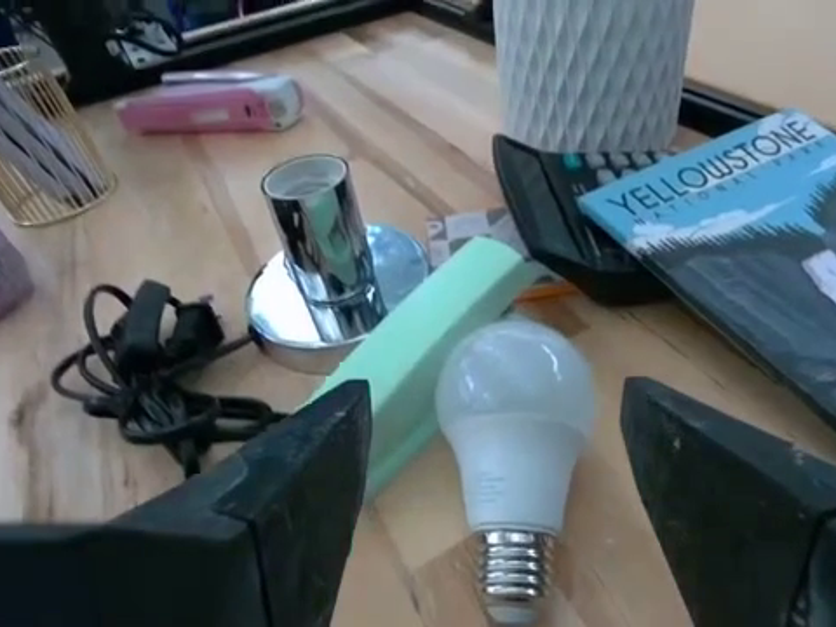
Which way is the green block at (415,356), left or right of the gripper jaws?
Left, that's it.

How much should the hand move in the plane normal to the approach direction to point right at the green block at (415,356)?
Go 2.3 cm to the left and 3.2 cm down.

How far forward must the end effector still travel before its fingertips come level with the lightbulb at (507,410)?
Around 6.7 cm forward.

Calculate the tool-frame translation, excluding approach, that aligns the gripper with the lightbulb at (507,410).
Aligning the claw with the lightbulb at (507,410) in the gripper frame takes 0.9 cm to the right and 3.8 cm down.

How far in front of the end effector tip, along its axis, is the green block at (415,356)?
I'd say 9.5 cm.

